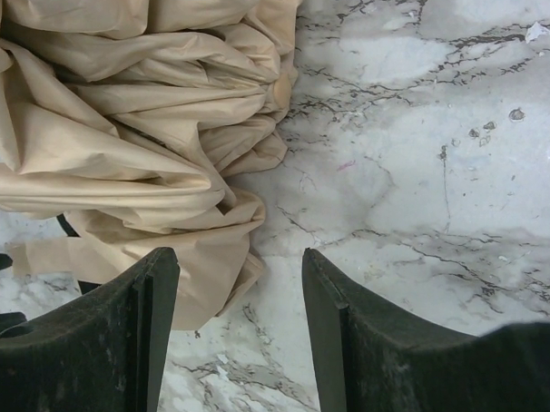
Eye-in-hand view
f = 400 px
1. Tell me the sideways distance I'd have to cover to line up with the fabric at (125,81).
Left by 57 mm.
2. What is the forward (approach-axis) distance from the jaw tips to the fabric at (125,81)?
Approximately 92 mm.
